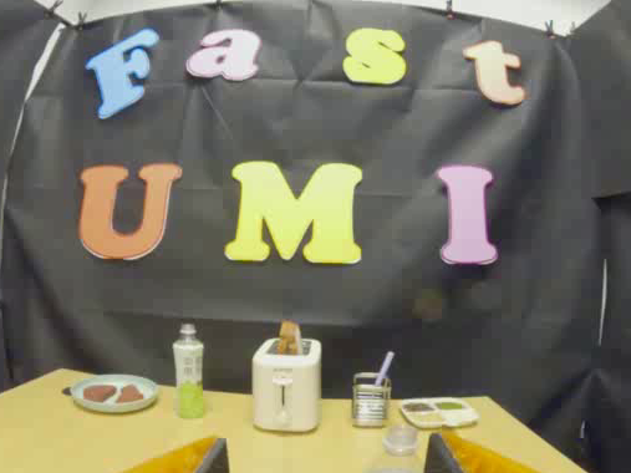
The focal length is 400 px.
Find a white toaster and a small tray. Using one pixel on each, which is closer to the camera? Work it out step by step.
White toaster: pixel (286, 385), depth ~ 66.7 cm
Small tray: pixel (438, 412), depth ~ 75.3 cm
Depths: 66.7 < 75.3
Answer: white toaster
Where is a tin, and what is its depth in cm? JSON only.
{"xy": [371, 400], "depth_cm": 72.2}
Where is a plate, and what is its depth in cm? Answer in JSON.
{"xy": [115, 393], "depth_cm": 72.4}
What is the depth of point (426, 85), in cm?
104.7
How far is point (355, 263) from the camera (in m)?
1.001
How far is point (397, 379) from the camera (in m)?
0.987
